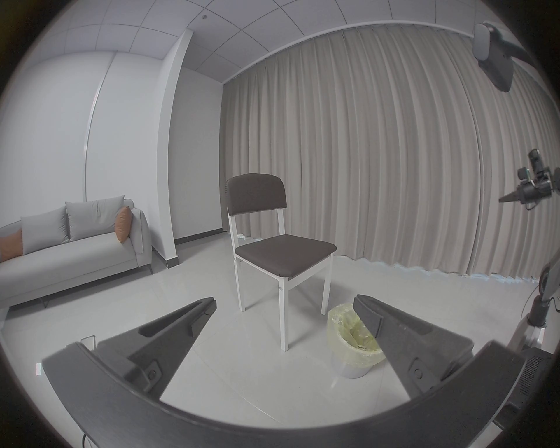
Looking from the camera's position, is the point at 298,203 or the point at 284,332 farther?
the point at 298,203

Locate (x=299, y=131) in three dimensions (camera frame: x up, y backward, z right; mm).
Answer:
(1143, -1655, 233)

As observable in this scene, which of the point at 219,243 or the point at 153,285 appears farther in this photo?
the point at 219,243

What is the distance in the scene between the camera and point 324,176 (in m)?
1.53

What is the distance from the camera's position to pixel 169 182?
1.81 meters

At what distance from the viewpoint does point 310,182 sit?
5.500ft

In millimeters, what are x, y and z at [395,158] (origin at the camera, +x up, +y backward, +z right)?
(621, -1132, 1072)

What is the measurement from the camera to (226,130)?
7.426ft

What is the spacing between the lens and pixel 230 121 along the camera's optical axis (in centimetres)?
219.0

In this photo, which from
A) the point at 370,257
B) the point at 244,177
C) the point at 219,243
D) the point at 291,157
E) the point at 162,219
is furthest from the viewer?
the point at 219,243

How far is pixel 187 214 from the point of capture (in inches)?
82.87

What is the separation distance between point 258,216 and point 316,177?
3.172 ft

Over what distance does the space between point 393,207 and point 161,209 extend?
2.21 metres

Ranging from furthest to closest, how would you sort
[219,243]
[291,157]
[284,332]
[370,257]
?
1. [219,243]
2. [291,157]
3. [370,257]
4. [284,332]

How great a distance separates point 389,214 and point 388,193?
20.5 cm

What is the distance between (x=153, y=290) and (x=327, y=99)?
2532mm

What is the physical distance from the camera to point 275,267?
20.66 inches

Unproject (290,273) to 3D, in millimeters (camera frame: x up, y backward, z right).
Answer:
(-161, -492, 33)

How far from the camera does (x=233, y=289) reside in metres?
1.07

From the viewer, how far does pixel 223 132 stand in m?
2.31

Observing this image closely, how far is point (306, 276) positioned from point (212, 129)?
2789 mm

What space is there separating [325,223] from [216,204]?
1.88 m

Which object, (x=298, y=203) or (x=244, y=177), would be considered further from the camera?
(x=298, y=203)
